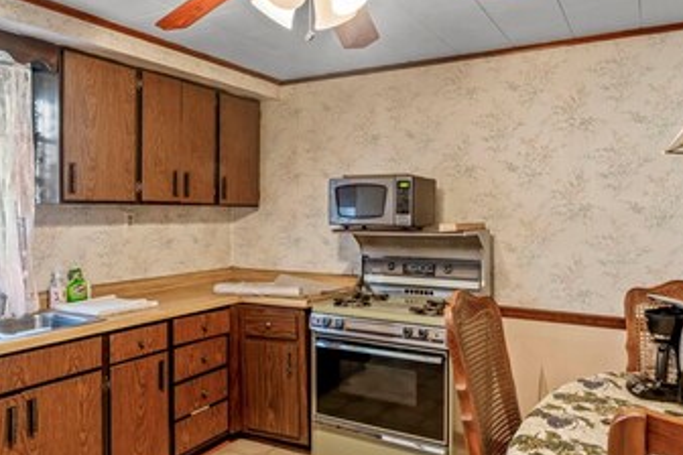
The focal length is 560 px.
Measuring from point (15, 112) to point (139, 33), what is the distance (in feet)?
2.46

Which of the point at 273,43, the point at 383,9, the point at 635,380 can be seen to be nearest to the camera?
the point at 635,380

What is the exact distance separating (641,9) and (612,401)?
1831 millimetres

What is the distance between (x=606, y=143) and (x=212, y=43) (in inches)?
88.5

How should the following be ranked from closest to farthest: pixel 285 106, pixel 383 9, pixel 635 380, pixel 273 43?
pixel 635 380 → pixel 383 9 → pixel 273 43 → pixel 285 106

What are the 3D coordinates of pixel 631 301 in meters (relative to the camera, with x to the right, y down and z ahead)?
(1.21, 0.30, 2.44)

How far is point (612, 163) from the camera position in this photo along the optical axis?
3.06 m

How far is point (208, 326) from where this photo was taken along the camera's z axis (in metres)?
3.24

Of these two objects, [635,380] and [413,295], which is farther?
[413,295]

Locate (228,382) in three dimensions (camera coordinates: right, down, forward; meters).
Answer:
(-0.68, 0.92, 3.41)

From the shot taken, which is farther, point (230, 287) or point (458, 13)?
point (230, 287)

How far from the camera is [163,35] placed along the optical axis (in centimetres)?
300

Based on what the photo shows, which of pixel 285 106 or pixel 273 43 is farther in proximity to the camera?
pixel 285 106

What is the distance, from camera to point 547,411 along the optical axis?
181cm

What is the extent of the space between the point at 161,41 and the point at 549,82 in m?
2.20

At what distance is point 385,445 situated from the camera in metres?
2.92

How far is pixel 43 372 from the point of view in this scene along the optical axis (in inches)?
93.0

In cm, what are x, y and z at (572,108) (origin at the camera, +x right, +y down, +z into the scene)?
(127, -67, 314)

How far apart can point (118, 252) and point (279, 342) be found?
1.13 m

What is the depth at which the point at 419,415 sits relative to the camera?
2.83 meters

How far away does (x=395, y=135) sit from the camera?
3.67m

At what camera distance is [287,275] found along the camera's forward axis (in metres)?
4.07

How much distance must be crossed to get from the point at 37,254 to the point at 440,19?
8.01ft
